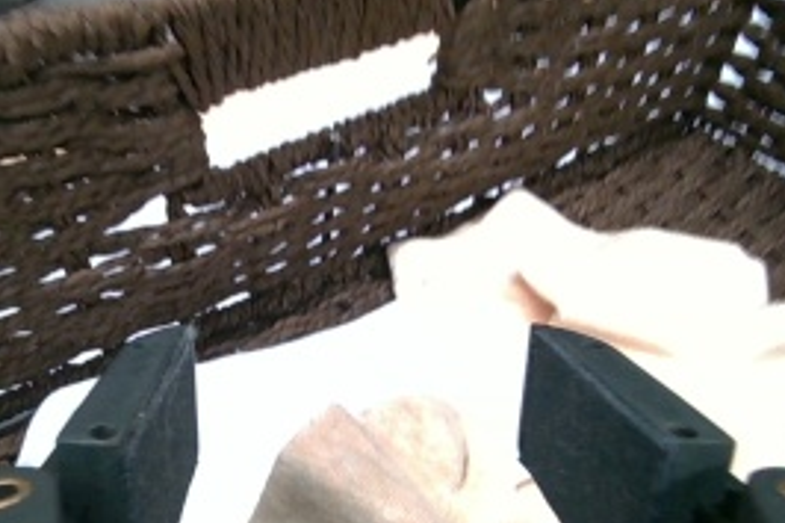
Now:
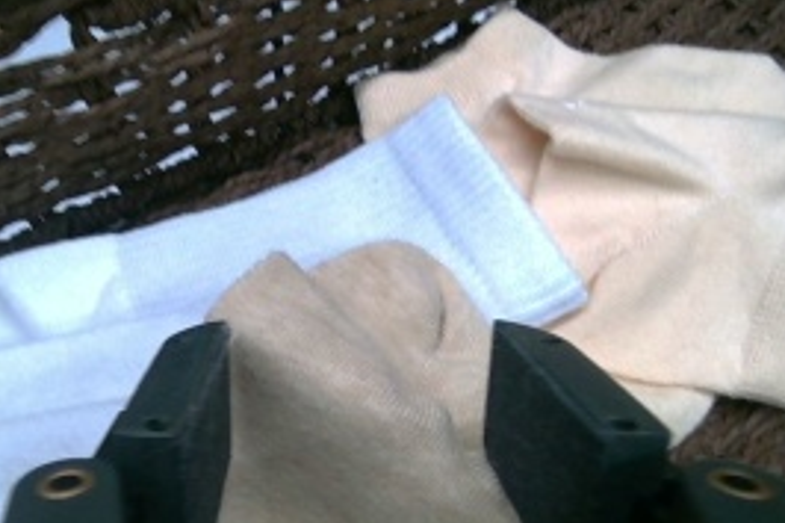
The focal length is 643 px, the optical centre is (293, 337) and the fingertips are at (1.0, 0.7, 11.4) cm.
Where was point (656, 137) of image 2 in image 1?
[642, 310]
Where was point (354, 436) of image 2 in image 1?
out of view
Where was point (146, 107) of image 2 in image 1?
[218, 264]
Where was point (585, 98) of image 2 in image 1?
[583, 271]
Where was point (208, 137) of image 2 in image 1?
[262, 285]
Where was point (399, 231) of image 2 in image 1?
[431, 387]
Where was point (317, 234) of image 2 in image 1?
[356, 378]
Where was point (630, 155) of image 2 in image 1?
[621, 325]
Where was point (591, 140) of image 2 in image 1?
[587, 308]
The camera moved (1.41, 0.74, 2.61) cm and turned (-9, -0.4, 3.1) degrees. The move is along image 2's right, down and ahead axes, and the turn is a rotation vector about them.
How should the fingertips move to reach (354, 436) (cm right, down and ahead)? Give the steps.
In image 1: out of view, so can't triangulate
Depth ≈ 9.2 cm
Right of the camera = (x − centre x) × depth / focal length = (354 − 293) × 9.2 / 643 = 0.9 cm
Down from the camera = (y − centre y) × depth / focal length = (436 − 337) × 9.2 / 643 = 1.4 cm
From the fingertips = (right, down, depth) − fingertips = (0.9, 1.4, 9.2) − (1.0, 0.7, 11.4) = (-0.1, 0.7, -2.2) cm
If I closed now, would that point be between the fingertips? yes
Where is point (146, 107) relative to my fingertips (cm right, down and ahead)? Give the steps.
In image 1: (218, 264)
Lens distortion: small
Corrected for the turn = (218, 264) rotated by (9, 0.4, -3.1) degrees = (214, 163)
Disparity in x = 214 − 146 = 68 px
Pixels from centre = 214 − 293 = -79 px
Depth = (focal length × move right − pixels from centre × move ahead) / disparity = (643 × 1.41 − (-79) × 2.61) / 68 = (906.63 − (-206.19)) / 68 = 1112.82 / 68 = 16.4 cm
Right of the camera = (x − centre x) × depth / focal length = (146 − 293) × 16.4 / 643 = -3.7 cm
Down from the camera = (y − centre y) × depth / focal length = (107 − 337) × 16.4 / 643 = -5.9 cm
From the fingertips = (right, down, depth) − fingertips = (-3.7, -5.9, 16.4) − (1.0, 0.7, 11.4) = (-4.7, -6.6, 5.0) cm
If I closed now, would that point be between the fingertips? no
